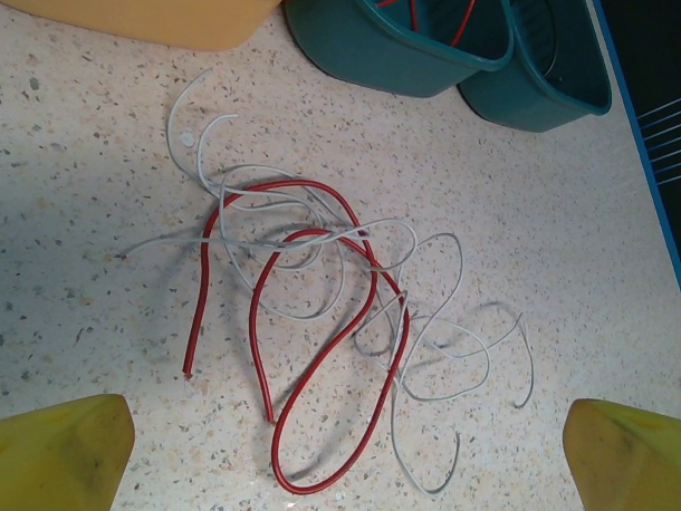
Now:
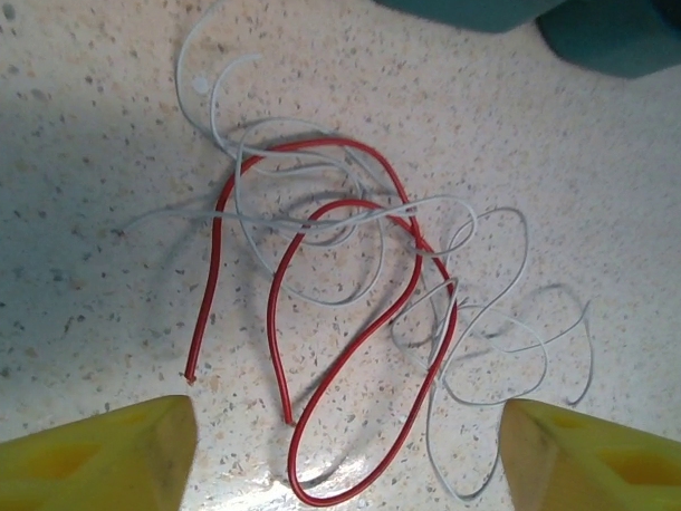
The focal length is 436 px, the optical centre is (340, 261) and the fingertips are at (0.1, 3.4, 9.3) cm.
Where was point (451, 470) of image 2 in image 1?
[416, 466]
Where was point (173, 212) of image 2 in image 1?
[166, 240]
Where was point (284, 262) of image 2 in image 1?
[261, 280]
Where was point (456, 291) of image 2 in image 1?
[406, 302]
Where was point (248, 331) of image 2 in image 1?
[232, 341]
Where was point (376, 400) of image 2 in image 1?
[346, 403]
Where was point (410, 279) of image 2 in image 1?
[367, 296]
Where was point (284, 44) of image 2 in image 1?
[253, 106]
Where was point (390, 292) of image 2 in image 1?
[351, 309]
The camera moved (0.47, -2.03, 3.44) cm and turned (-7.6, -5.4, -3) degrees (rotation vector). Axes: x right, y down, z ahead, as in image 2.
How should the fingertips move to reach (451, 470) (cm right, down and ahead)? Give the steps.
Same point in image 1: (416, 466)
Lens distortion: small
Without the rotation = (416, 466) rotated by (7.6, 5.4, 3) degrees = (445, 407)
Shift in y = 407 - 470 = -63 px
Pixels from centre = 407 - 261 = 146 px
Depth = (focal length * move down - pixels from centre * move ahead) / shift = (436 * (-2.03) - 146 * 3.44) / (-63) = (-885.08 - 502.24) / (-63) = -1387.32 / (-63) = 22.0 cm
Right of the camera = (x - centre x) * depth / focal length = (451 - 340) * 22.0 / 436 = 5.6 cm
Down from the camera = (y - centre y) * depth / focal length = (470 - 261) * 22.0 / 436 = 10.5 cm
Offset = (right, down, depth) - fingertips = (5.6, 10.5, 22.0) - (0.1, 3.4, 9.3) = (5.5, 7.1, 12.7) cm
Would the fingertips close on that exact spot? no
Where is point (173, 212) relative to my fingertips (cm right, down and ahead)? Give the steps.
Same point in image 1: (166, 240)
Lens distortion: small
Without the rotation = (166, 240) rotated by (7.6, 5.4, 3) degrees = (212, 175)
Shift in x = 212 - 173 = 39 px
Pixels from centre = 212 - 340 = -128 px
Depth = (focal length * move right - pixels from centre * move ahead) / shift = (436 * 0.47 - (-128) * 3.44) / 39 = (204.92 - (-440.32)) / 39 = 645.24 / 39 = 16.5 cm
Right of the camera = (x - centre x) * depth / focal length = (173 - 340) * 16.5 / 436 = -6.3 cm
Down from the camera = (y - centre y) * depth / focal length = (212 - 261) * 16.5 / 436 = -1.9 cm
Offset = (right, down, depth) - fingertips = (-6.3, -1.9, 16.5) - (0.1, 3.4, 9.3) = (-6.4, -5.3, 7.2) cm
Would the fingertips close on that exact spot? no
